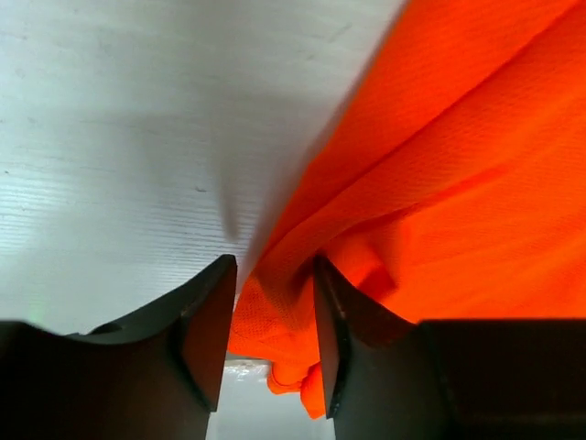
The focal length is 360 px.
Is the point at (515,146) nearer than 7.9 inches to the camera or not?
Yes
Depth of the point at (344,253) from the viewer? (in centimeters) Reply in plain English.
The camera is separated from the point at (344,253) by 15.1 centimeters.
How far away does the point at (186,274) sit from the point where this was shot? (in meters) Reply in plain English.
The distance from the camera to the point at (186,274) is 0.168 meters.
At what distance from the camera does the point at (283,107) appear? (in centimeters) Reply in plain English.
The point at (283,107) has a depth from the camera of 10.1 centimeters.
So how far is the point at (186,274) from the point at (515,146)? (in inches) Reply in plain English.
distance from the point at (186,274) to the point at (515,146) is roughly 5.5 inches
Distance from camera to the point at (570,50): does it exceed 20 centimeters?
No
